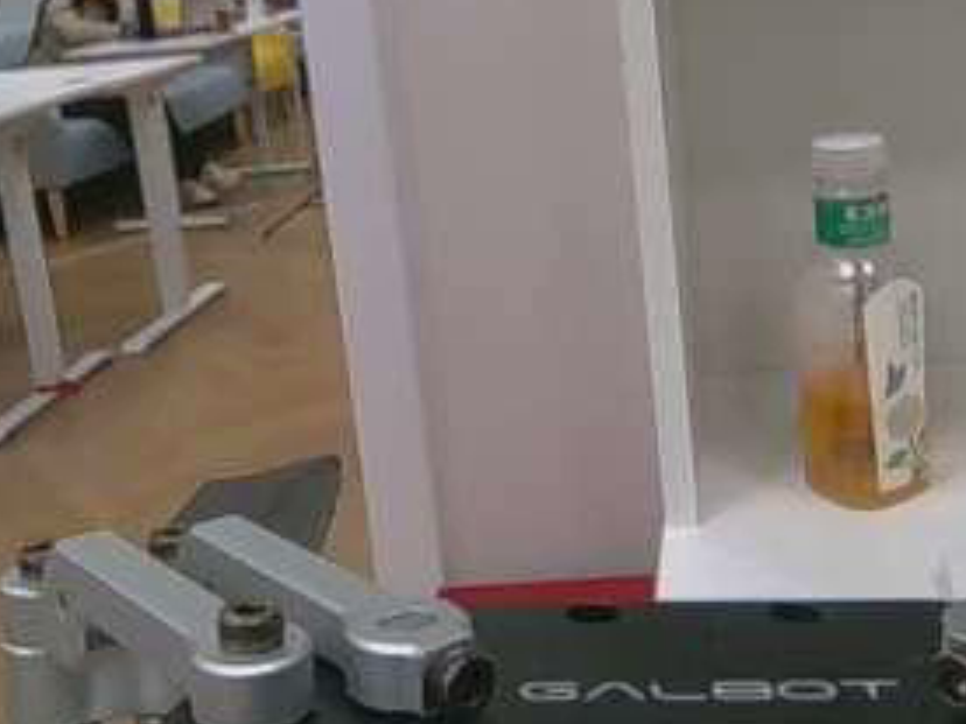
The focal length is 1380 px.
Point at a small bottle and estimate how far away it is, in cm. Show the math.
Location: (862, 410)
Opposite edges: (795, 323), (921, 318)
Apparent size = sqrt((921 - 795)**2 + (323 - 318)**2) = 126 px
Physical size ~ 6.8 cm
Depth = focal length * physical size / apparent size = 1380 * 6.8 / 126 = 74.5 cm
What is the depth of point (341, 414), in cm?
253.6
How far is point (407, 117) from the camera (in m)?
0.98
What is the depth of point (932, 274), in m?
0.96
